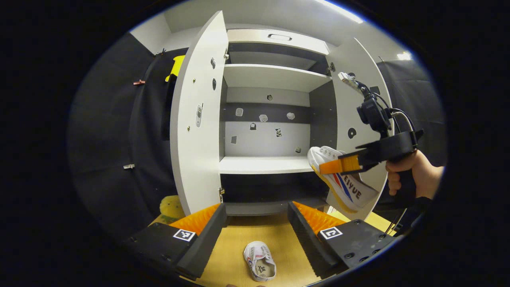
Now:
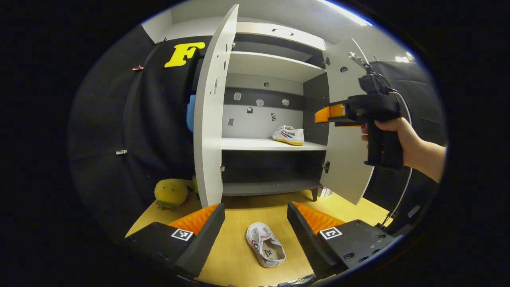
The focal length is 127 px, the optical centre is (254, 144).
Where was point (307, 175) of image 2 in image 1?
[313, 194]
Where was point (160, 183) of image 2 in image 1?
[165, 199]
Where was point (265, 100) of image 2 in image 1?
[268, 115]
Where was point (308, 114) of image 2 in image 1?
[315, 127]
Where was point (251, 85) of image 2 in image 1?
[253, 98]
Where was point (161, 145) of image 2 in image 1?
[167, 161]
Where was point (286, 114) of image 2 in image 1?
[292, 129]
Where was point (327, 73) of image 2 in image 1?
[333, 81]
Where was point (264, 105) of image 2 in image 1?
[268, 120]
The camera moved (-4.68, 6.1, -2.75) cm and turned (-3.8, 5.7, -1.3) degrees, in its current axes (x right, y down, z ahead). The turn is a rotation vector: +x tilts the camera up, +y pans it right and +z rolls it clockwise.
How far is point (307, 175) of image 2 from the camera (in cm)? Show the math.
Same point in image 1: (313, 194)
Lens distortion: too large to triangulate
Estimated depth ≈ 62.9 cm
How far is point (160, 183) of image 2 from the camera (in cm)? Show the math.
Same point in image 1: (165, 199)
Lens distortion: too large to triangulate
Estimated depth ≈ 46.3 cm
